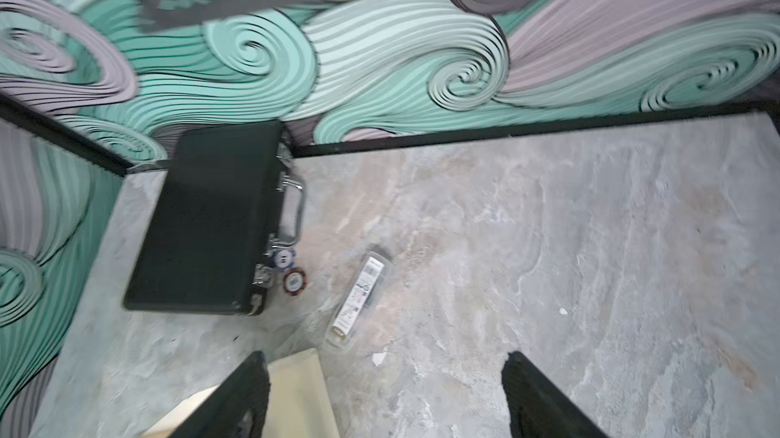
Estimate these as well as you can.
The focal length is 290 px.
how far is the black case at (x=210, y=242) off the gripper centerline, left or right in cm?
26.0cm to the left.
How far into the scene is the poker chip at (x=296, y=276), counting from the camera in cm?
46.4cm.
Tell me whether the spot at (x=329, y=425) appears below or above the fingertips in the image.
Below.
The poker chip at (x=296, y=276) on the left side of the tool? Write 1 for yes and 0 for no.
1
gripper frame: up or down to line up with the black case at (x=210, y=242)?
Down.
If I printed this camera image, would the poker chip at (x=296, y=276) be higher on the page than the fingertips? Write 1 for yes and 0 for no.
1.
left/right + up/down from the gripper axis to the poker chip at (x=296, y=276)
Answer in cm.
13.4cm to the left / 21.7cm down.
